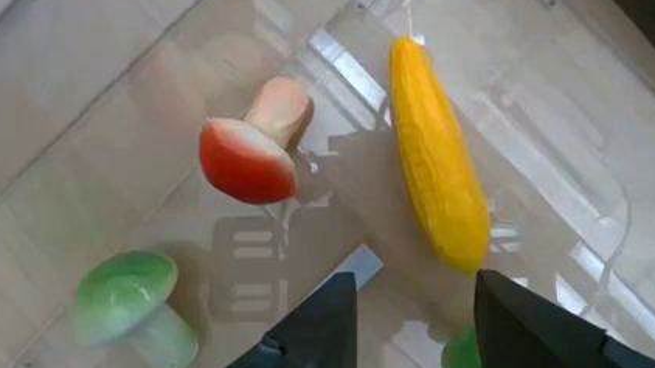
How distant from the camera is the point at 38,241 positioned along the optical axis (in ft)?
0.514

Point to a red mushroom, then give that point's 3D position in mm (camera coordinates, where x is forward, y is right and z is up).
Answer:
(252,151), at (124, -18, 8)

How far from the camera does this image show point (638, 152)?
0.471 ft

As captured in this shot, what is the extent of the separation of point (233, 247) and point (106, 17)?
3.05 inches

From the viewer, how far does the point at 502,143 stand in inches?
5.77

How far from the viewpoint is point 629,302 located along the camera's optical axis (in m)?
0.144

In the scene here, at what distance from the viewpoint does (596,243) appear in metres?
0.144

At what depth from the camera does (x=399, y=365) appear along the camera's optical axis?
14.9 cm

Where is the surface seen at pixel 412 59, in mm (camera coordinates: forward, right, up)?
(137, 23, 33)

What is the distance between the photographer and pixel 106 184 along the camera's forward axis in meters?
0.155

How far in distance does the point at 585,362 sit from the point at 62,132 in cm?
15.1

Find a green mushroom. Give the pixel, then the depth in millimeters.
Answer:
[134, 306], 127 millimeters

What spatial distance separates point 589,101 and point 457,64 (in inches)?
1.60

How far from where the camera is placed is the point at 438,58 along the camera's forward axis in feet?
0.486

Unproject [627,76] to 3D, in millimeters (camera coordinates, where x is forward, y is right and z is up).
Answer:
(144, 88, 32)

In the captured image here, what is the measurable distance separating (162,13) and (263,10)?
30 mm
